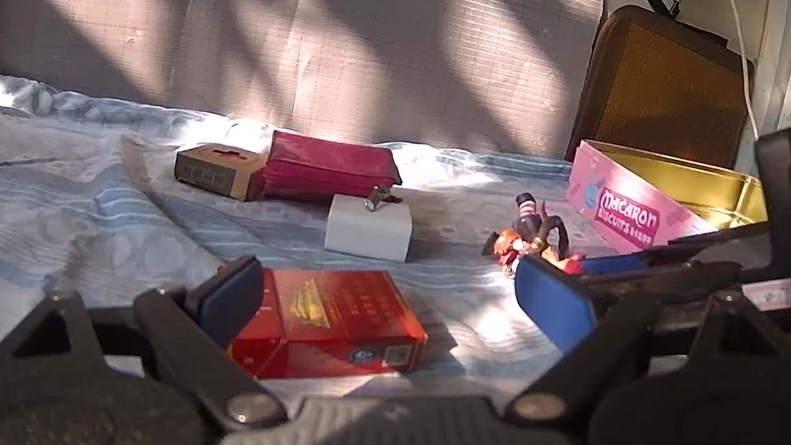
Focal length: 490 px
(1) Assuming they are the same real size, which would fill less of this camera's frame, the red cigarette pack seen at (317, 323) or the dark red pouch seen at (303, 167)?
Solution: the dark red pouch
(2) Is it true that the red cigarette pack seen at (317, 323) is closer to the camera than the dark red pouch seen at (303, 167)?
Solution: yes
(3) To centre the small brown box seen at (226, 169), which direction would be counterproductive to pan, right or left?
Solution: right
